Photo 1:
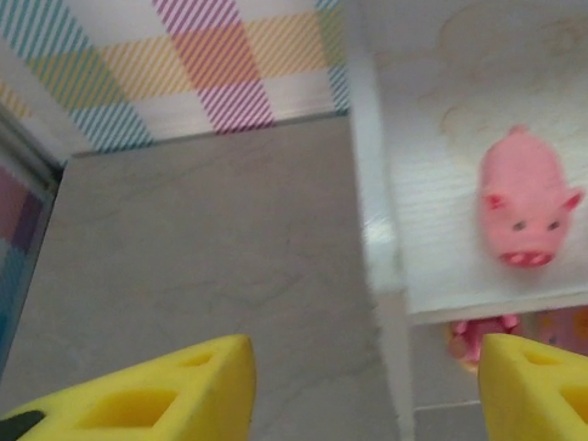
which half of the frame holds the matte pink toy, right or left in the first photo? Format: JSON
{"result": "right"}
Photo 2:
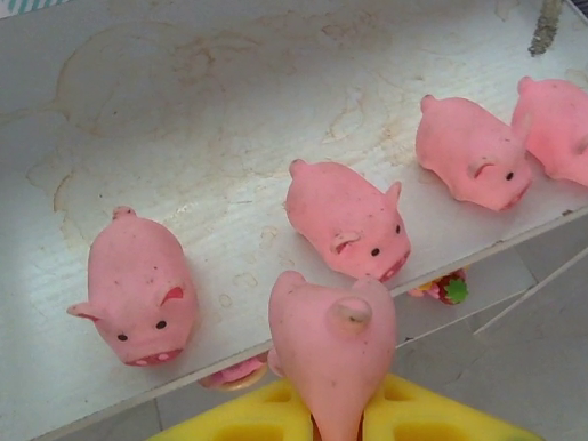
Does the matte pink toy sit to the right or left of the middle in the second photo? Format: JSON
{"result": "left"}
